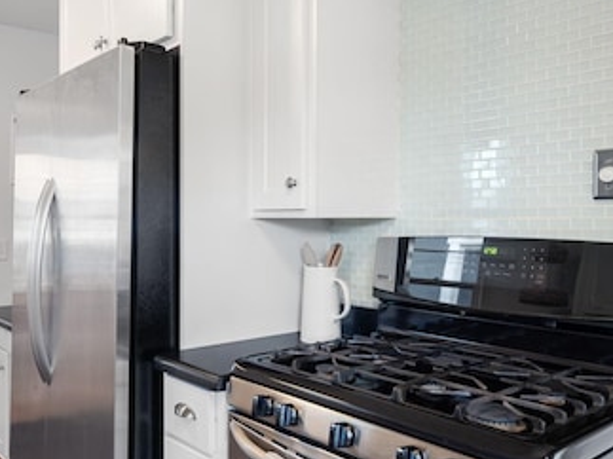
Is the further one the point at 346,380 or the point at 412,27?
the point at 412,27

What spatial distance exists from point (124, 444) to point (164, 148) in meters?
0.84

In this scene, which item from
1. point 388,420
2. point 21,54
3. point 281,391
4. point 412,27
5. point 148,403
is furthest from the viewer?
point 21,54

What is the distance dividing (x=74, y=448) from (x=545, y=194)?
153cm

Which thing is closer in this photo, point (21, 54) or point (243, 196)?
point (243, 196)

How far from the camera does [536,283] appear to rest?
1.65 m

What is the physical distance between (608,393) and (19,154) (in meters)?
1.96

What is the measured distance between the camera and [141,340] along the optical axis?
1.70 meters

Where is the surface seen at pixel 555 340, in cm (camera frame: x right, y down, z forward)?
(61, 28, 163)

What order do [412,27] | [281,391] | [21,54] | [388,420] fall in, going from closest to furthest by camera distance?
[388,420] < [281,391] < [412,27] < [21,54]

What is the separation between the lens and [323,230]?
223 cm

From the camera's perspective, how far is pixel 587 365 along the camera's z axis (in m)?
1.56

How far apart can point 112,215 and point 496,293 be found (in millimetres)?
1056

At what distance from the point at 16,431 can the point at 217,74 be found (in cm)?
148

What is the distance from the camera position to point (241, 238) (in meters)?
1.97

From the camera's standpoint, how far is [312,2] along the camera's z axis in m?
1.83

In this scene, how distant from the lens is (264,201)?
1934 mm

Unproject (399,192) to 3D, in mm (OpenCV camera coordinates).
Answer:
(290, -117, 2065)

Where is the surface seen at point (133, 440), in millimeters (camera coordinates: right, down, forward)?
(-484, 590, 1681)

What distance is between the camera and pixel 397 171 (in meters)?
2.07

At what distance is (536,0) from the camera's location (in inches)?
69.2

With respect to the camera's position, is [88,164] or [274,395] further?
[88,164]

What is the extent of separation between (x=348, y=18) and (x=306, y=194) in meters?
0.55
